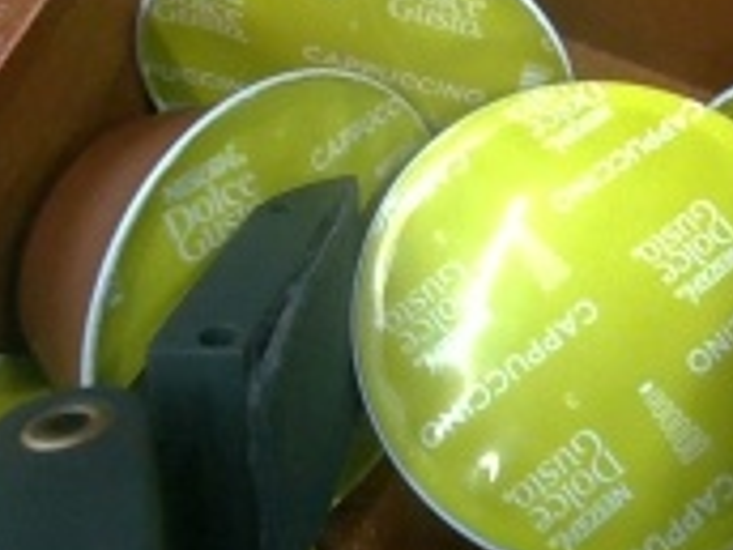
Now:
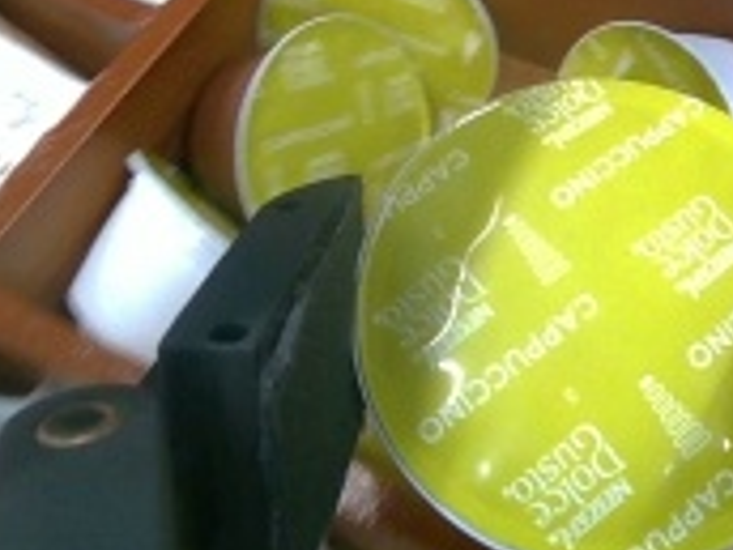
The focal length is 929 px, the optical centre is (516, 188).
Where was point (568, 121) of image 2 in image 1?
moved
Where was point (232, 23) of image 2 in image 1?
[87, 60]
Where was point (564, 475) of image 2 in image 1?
moved
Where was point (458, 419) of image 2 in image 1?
moved
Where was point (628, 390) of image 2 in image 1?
moved
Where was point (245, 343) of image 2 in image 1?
on the gripper
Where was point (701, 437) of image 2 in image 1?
moved
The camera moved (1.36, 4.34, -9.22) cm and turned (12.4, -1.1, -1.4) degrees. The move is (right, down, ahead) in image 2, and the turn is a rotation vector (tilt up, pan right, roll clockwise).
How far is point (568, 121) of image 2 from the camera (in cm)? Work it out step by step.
Same point in image 1: it moved, so can't triangulate
Depth ≈ 9.1 cm
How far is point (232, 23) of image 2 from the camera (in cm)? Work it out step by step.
Same point in image 1: (87, 60)
Lens distortion: small
Without the rotation = (87, 60) rotated by (-12.4, 1.1, 1.4) degrees = (112, 252)
Parallax in y = 252 - 23 = 229 px
Pixels from centre = 252 - 188 = 64 px
Depth = (focal length × move down - pixels from centre × move ahead) / parallax = (929 × 4.34 - 64 × (-9.22)) / 229 = (4031.86 - (-590.08)) / 229 = 4621.94 / 229 = 20.2 cm
